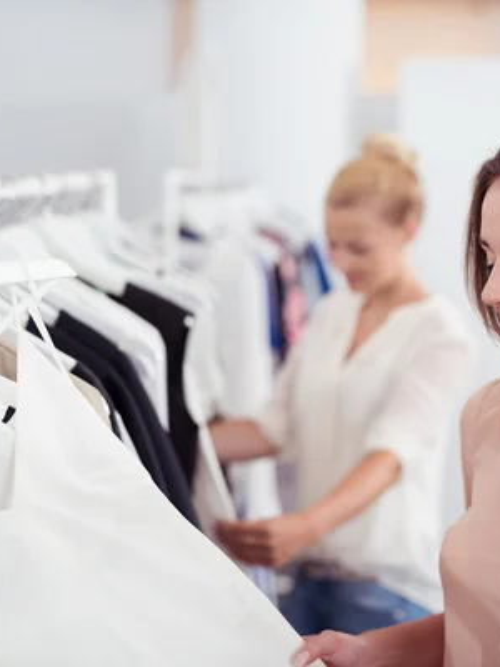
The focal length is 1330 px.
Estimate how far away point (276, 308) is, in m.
3.879
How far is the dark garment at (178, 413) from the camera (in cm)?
235.9
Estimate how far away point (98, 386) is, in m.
1.767
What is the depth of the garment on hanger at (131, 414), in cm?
197.0
